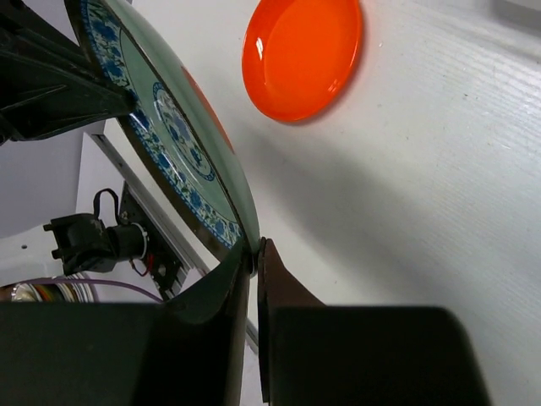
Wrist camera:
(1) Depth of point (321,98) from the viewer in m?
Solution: 0.331
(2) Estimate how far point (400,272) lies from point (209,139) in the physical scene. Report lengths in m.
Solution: 0.256
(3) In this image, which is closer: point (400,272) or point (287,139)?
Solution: point (400,272)
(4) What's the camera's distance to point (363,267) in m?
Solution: 0.325
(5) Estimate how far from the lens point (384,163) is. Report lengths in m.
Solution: 0.304
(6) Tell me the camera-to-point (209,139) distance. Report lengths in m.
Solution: 0.099
